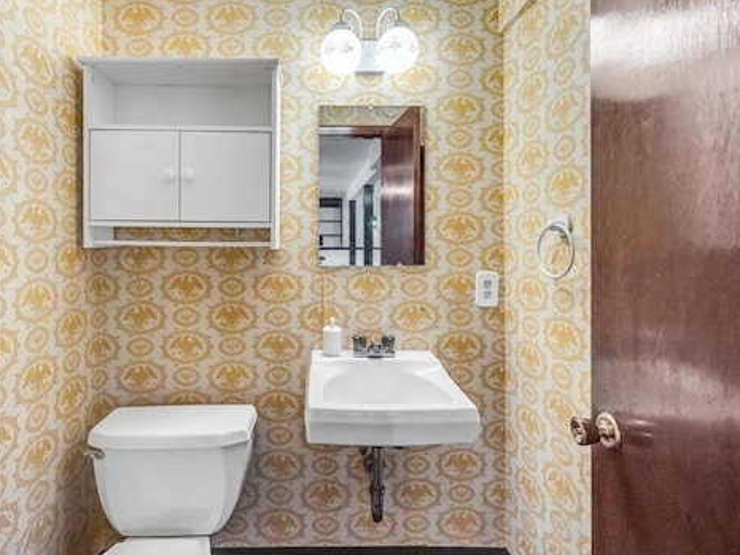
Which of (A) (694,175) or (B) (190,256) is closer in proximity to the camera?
(A) (694,175)

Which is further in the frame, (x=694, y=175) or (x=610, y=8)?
(x=610, y=8)

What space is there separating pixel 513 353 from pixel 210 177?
125 cm

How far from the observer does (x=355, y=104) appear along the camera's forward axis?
5.61 feet

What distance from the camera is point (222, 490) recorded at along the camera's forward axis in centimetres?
139

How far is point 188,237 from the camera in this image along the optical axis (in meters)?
1.67

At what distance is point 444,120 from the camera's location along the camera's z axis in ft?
5.76

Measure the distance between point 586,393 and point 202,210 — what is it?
1273 millimetres

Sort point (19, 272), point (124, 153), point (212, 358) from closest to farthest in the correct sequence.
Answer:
point (19, 272), point (124, 153), point (212, 358)

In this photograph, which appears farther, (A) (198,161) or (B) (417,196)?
(B) (417,196)

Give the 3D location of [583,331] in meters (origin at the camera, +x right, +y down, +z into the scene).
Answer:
(0.57, 0.14, 1.32)

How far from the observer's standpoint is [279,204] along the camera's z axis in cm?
167

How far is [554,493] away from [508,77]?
1428 mm

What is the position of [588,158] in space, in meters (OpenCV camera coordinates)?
(0.57, -0.32, 1.26)

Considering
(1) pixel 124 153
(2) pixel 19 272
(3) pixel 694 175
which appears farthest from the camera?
(1) pixel 124 153

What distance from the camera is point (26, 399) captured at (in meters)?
1.19

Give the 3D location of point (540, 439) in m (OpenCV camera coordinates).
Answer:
(0.54, 0.52, 1.57)

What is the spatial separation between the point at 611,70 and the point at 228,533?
1.88m

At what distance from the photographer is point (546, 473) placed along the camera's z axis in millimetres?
1529

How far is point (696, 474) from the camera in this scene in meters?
0.63

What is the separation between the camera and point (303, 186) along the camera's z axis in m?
1.70

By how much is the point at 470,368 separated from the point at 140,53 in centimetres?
173

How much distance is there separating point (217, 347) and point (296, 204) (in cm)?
62
